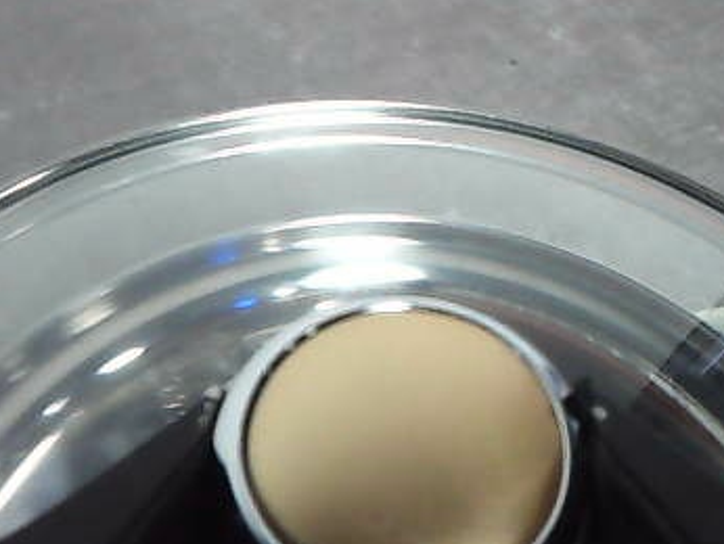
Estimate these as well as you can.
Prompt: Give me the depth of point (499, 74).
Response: 526 mm

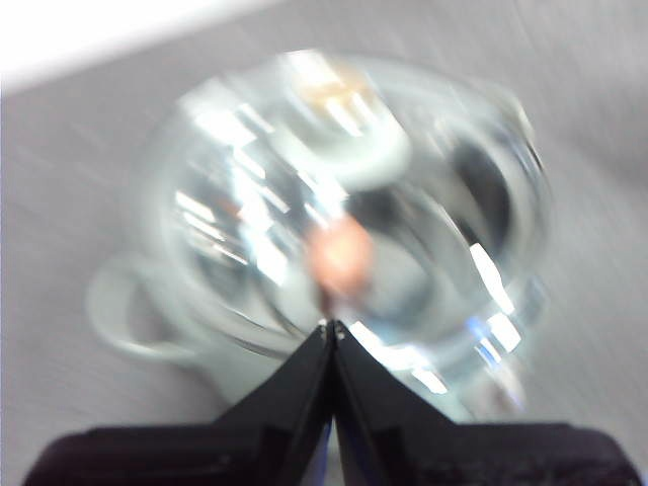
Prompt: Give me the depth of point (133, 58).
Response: 644 mm

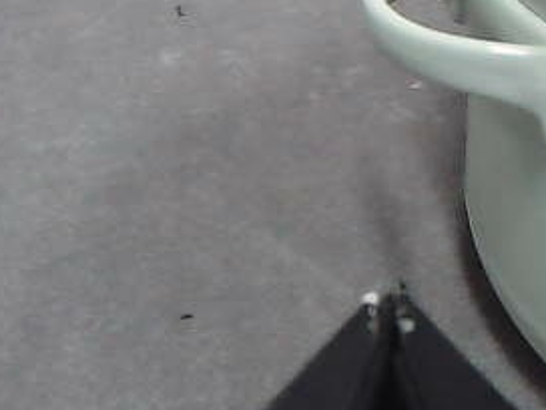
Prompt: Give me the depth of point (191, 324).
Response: 313 mm

